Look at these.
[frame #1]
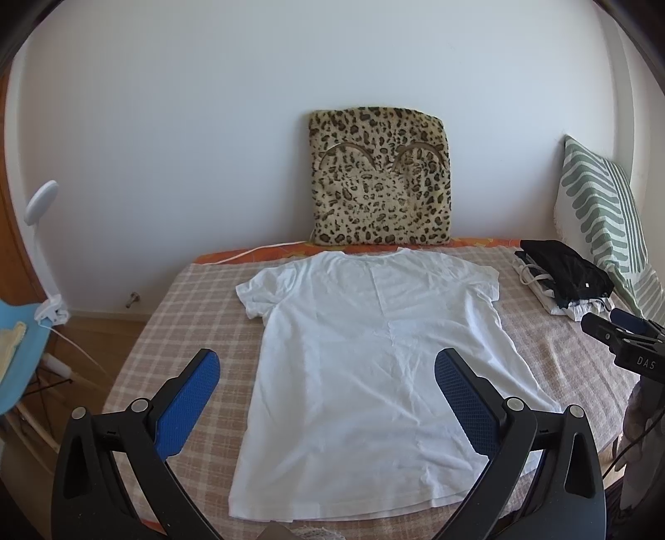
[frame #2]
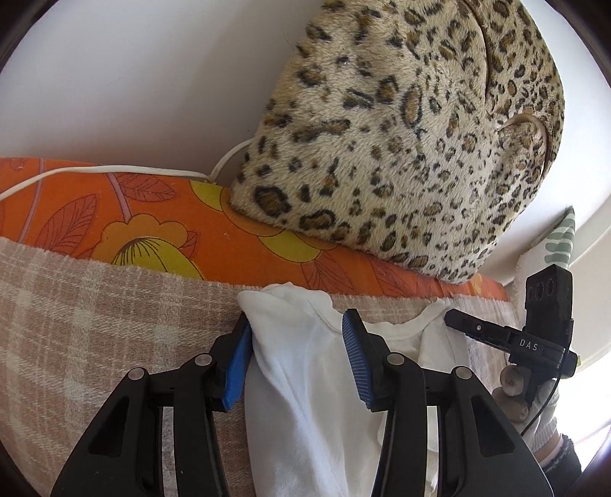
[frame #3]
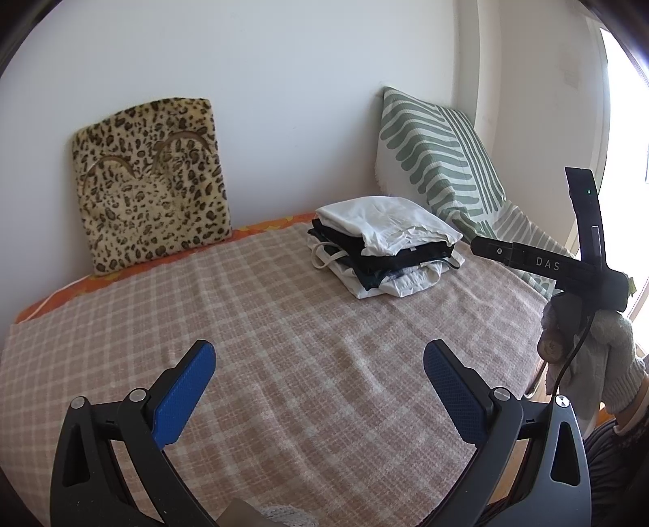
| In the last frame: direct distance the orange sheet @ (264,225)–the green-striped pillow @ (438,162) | 22 in |
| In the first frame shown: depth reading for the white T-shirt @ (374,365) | 13 in |
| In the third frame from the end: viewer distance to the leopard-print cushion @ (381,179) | 24 in |
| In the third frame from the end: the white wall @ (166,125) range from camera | 22 in |
